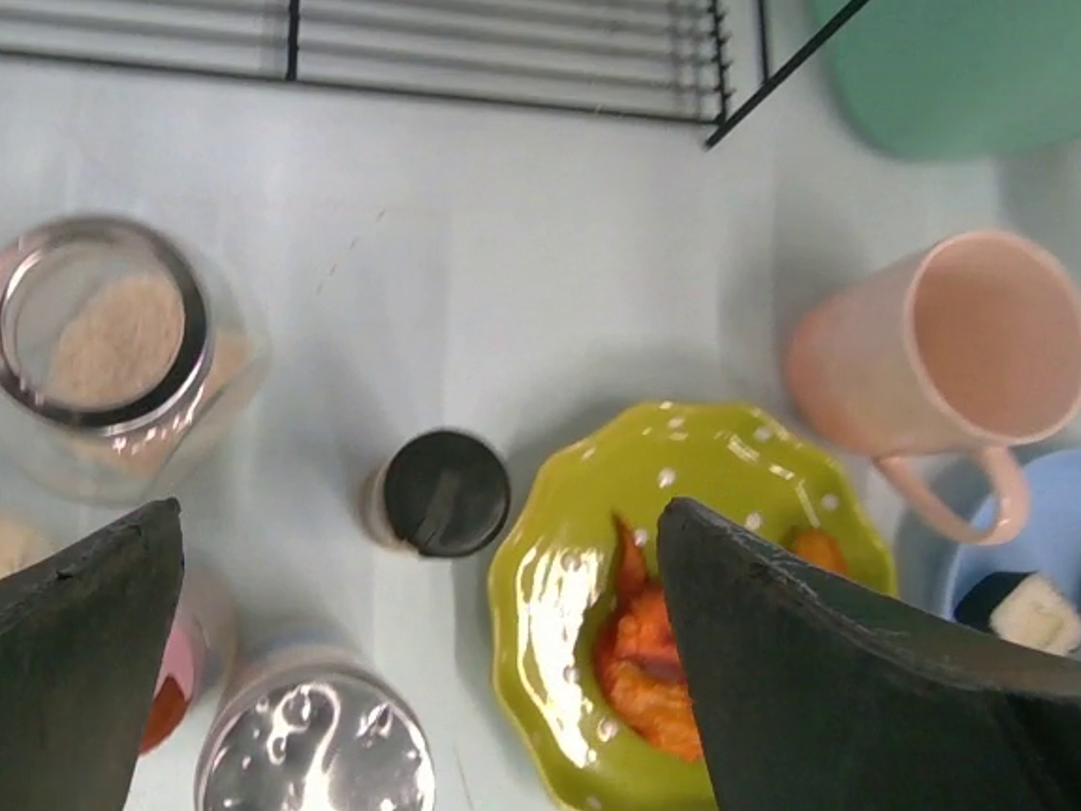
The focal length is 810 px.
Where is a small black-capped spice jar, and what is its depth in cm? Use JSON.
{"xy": [435, 512], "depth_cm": 25.0}
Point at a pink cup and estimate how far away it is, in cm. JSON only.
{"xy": [944, 352], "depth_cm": 38.5}
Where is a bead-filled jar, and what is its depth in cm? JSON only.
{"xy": [119, 335], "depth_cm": 31.5}
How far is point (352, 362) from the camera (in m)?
0.359
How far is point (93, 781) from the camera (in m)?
0.111
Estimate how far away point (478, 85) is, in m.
0.389
